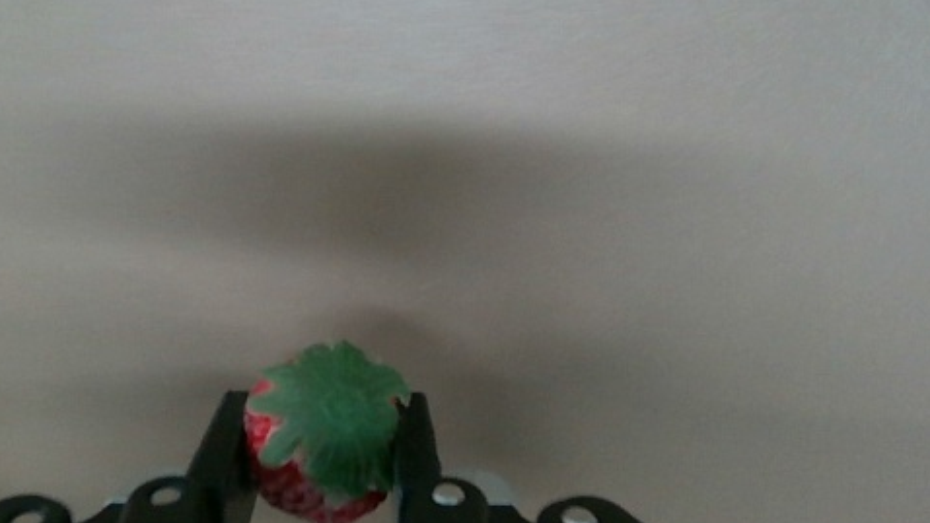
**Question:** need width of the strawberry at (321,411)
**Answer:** approx. 2.7 cm

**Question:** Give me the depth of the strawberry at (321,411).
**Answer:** approx. 13.8 cm

